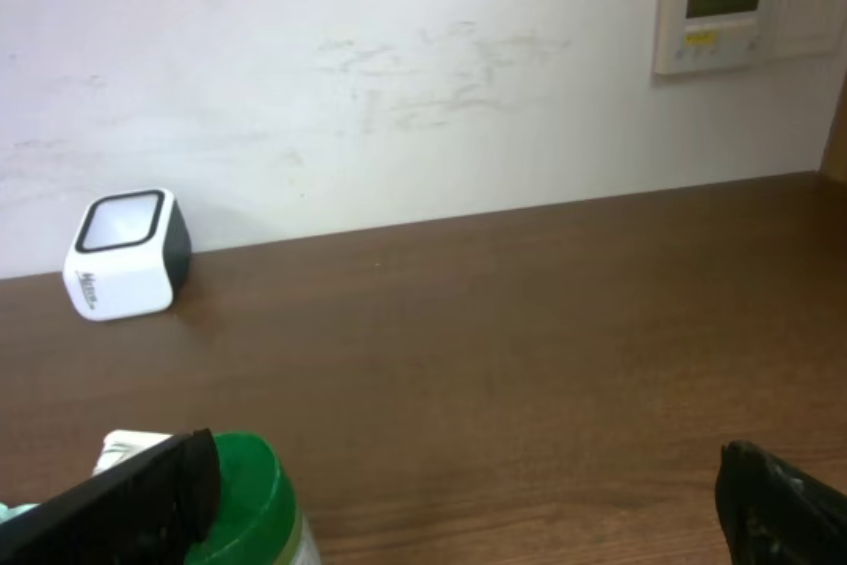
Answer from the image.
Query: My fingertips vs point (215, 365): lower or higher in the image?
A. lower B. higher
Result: A. lower
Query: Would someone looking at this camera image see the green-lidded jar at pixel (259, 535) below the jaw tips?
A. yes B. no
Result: A. yes
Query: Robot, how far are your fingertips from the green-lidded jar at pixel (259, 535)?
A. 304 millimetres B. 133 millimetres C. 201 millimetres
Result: B. 133 millimetres
